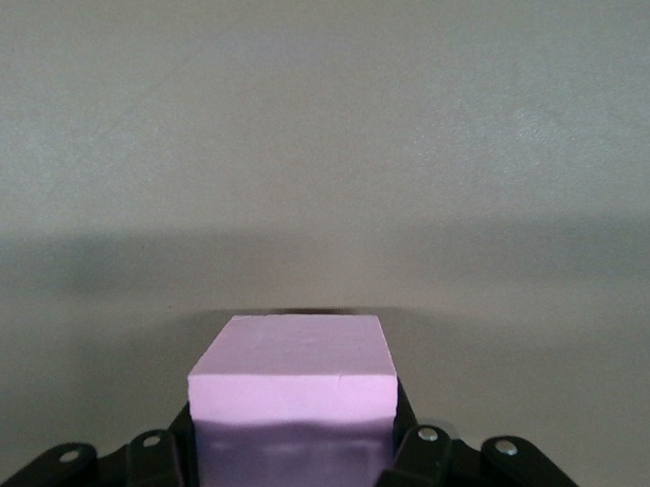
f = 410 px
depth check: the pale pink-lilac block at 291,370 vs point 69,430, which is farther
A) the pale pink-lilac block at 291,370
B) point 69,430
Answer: B
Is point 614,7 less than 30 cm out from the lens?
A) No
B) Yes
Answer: B
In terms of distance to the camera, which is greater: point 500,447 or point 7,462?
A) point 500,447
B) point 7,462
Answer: B
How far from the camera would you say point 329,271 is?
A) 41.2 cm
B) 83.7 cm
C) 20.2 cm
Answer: C
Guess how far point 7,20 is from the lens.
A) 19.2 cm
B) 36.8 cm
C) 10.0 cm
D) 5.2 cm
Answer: A
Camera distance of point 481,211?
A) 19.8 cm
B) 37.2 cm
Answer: A
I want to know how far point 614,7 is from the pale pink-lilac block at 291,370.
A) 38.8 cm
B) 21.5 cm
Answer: B
